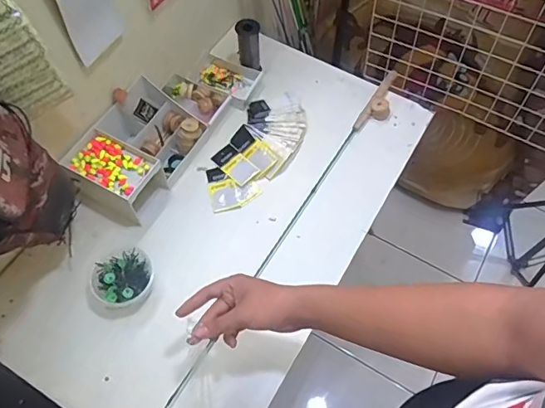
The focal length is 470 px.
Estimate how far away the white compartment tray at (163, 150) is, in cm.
90.0
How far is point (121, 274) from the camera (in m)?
0.747
